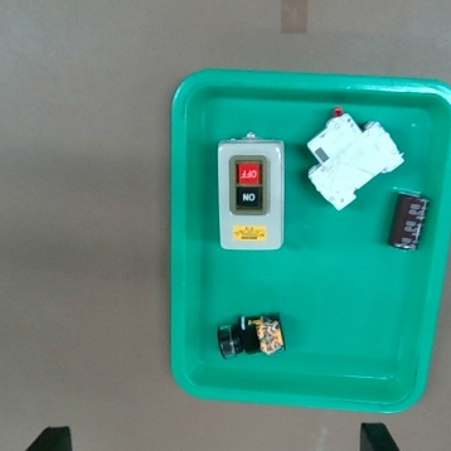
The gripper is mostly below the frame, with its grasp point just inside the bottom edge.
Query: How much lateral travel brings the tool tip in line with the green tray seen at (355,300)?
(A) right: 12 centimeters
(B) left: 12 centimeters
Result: A
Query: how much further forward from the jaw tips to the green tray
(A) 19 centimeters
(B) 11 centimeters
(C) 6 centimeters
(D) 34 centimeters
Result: D
